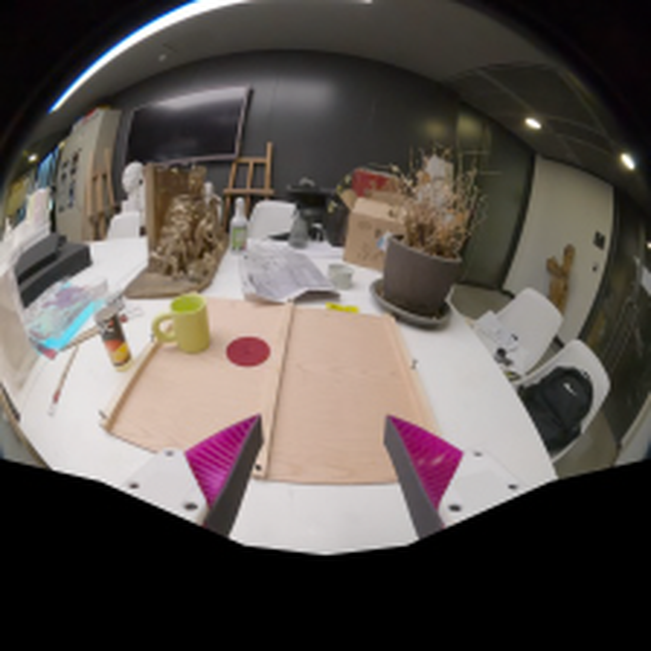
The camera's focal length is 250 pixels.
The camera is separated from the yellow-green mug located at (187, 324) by 42.0 cm.
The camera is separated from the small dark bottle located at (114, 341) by 34.3 cm.
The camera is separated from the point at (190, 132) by 169.2 cm.
